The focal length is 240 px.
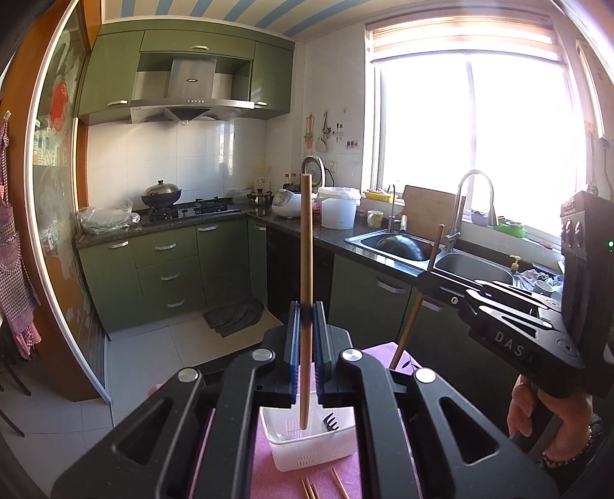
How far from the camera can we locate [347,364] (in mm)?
75

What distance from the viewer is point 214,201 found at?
6.006ft

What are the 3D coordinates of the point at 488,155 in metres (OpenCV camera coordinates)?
(0.998, -0.523, 0.911)

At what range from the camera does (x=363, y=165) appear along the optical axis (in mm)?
1499

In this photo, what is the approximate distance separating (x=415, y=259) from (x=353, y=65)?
1.445 metres

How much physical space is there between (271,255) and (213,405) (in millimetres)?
1481

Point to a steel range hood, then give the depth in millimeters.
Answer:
[192,100], 1245 millimeters

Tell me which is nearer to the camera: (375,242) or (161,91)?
(375,242)

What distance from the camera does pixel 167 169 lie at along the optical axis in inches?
65.70

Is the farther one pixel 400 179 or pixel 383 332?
pixel 400 179

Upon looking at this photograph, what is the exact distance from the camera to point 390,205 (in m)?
1.348

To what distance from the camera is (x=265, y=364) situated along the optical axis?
74 mm

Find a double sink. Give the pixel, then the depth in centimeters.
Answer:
(467, 265), 92.6 centimeters

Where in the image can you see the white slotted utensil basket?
[307, 457]

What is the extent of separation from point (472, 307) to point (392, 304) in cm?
80.5

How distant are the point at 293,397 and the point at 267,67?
2189 millimetres

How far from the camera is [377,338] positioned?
952mm

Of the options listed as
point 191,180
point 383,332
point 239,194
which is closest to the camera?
point 383,332

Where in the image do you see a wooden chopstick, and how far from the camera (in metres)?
(306, 269), 0.128 metres

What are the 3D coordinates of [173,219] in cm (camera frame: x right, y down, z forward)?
(-89.6, -21.8, 142.3)

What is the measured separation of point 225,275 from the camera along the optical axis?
174.6cm
